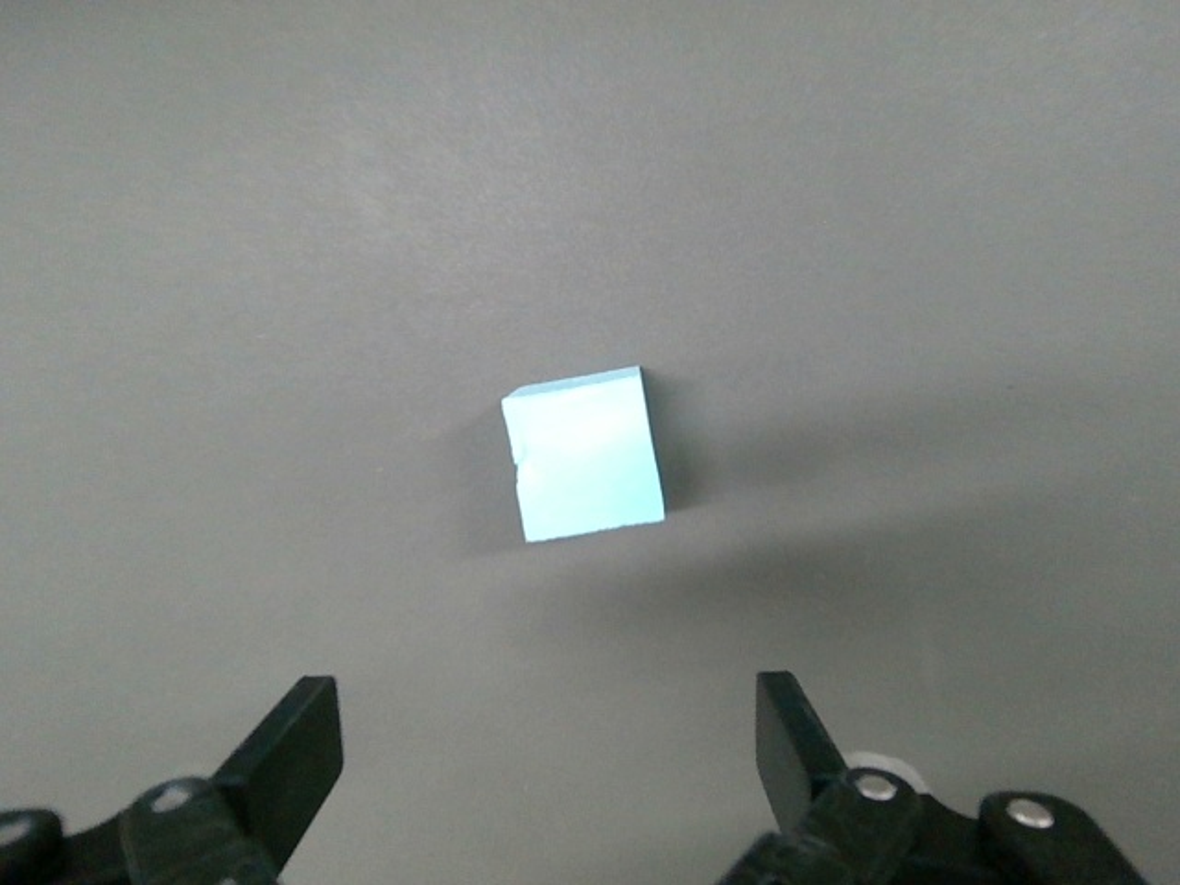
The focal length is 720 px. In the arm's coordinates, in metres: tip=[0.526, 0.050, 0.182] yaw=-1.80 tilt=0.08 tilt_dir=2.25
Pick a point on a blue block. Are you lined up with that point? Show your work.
Blue block: pixel (587, 478)
Going straight down, the gripper lands at: (593, 519)
Offset right in the picture ≈ 0.001 m
Offset up in the picture ≈ 0.032 m
Picture right, in the arm's axes = (cos(yaw), sin(yaw)) = (cos(-1.80), sin(-1.80)) = (-0.227, -0.974)
Picture up, in the arm's axes = (-sin(yaw), cos(yaw)) = (0.974, -0.227)
Move = offset right · picture right + offset up · picture up = 0.001 · (-0.227, -0.974) + 0.032 · (0.974, -0.227) = (0.031, -0.008) m
Target = tip + move = (0.526, 0.050) + (0.031, -0.008) = (0.557, 0.042) m
Length of the move = √(0.031² + (-0.008)²) = 0.032 m
Lined up (within 0.02 m)? 0.032 ≥ 0.02, so no
